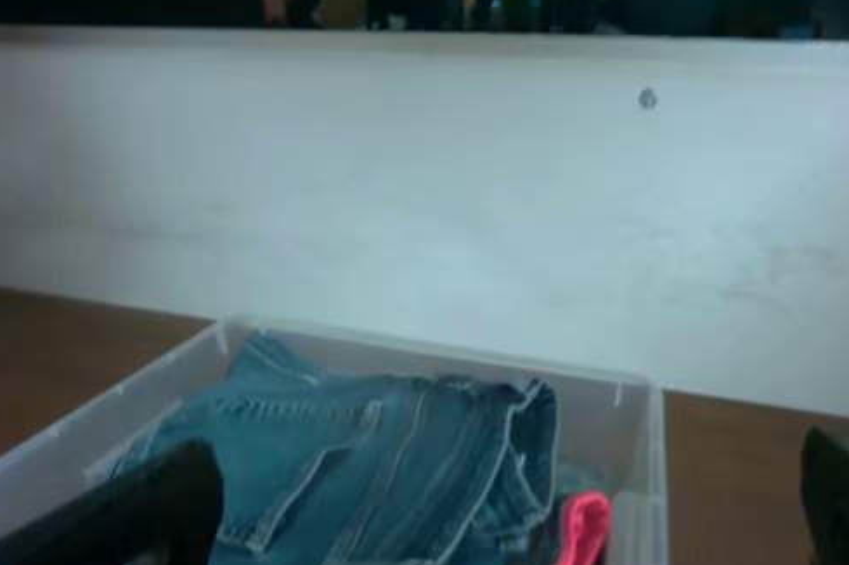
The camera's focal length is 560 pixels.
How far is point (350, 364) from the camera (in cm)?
49.9
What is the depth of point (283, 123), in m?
0.688
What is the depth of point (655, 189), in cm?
60.8
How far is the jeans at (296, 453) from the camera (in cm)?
38.2
